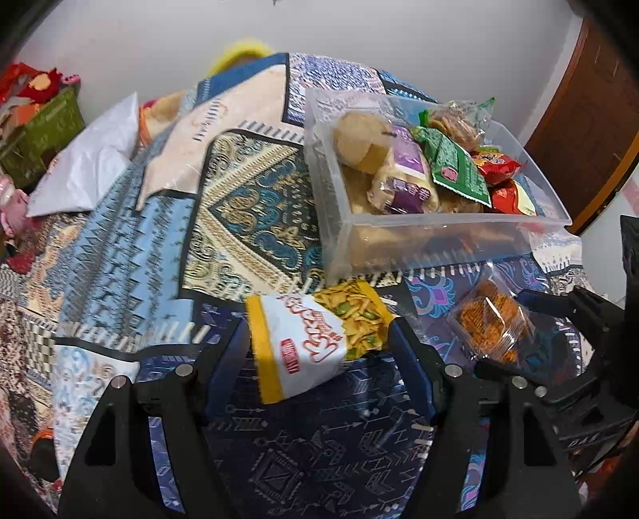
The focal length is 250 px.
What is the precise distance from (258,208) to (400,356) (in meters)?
0.169

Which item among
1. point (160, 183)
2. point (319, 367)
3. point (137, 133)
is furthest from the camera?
point (137, 133)

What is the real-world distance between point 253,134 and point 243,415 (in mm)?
251

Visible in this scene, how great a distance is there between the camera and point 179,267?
0.152 m

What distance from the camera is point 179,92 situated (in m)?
0.406

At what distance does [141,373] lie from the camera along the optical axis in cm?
12.1

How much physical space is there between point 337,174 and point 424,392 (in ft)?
0.352

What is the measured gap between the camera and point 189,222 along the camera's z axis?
17.9 centimetres

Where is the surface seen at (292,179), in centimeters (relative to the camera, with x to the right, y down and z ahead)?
(-2.7, -7.7, 23.2)

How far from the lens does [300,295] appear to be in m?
0.155

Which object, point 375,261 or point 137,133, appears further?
point 137,133

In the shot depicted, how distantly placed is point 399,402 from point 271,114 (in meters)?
0.299

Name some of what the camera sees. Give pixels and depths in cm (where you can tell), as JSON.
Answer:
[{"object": "wooden door", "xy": [592, 120]}, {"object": "green box", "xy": [35, 135]}, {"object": "white-and-yellow snack bag", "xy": [316, 339], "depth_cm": 12.3}, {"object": "patchwork bedspread", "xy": [248, 207], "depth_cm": 20.8}, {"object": "white pillow", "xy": [88, 163]}, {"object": "clear plastic bin", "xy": [439, 235]}]

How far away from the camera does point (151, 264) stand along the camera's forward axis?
0.518ft

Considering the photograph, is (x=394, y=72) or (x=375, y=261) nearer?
(x=375, y=261)

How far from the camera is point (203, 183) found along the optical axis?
20.4cm

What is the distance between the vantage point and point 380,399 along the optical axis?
0.122 m

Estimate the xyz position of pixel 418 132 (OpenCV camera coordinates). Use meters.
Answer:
(0.078, -0.099, 0.166)
